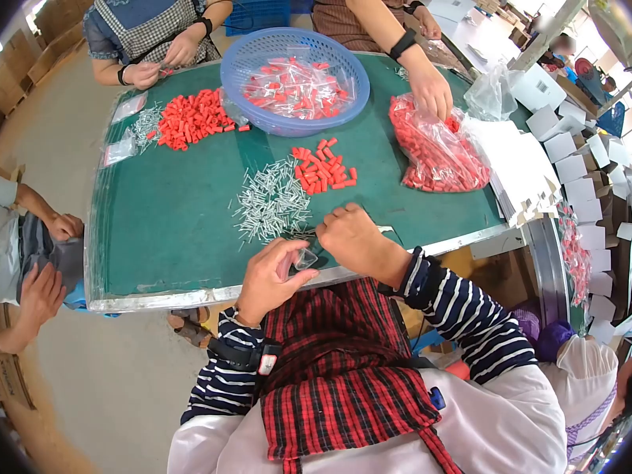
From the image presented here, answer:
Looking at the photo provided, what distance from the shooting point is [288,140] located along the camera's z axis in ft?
1.456

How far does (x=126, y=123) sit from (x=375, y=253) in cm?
62.4

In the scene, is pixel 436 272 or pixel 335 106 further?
pixel 335 106

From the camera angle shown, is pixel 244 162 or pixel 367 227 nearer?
pixel 367 227

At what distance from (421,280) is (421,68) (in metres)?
0.430

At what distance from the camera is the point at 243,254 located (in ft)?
1.257

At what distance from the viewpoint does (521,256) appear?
3.609 feet

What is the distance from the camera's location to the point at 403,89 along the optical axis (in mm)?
529

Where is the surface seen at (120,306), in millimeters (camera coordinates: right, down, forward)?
(-351, 129, 319)

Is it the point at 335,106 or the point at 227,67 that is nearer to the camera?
the point at 227,67

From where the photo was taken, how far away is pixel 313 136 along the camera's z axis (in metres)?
0.451

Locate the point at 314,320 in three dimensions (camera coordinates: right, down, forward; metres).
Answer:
(-0.003, 0.174, 0.485)

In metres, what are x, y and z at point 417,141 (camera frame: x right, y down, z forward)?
(0.211, -0.196, 0.443)

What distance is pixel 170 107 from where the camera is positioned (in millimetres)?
410

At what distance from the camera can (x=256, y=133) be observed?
437 millimetres

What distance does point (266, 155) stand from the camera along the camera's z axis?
0.431 meters

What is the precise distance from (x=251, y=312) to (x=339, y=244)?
0.152 m

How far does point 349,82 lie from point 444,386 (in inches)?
20.83

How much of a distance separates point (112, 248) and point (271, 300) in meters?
0.340

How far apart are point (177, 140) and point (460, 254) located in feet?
5.053

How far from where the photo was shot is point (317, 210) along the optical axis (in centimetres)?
41.3

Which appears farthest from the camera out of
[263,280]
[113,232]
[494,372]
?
[113,232]

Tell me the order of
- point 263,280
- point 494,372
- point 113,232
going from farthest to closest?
point 113,232, point 263,280, point 494,372
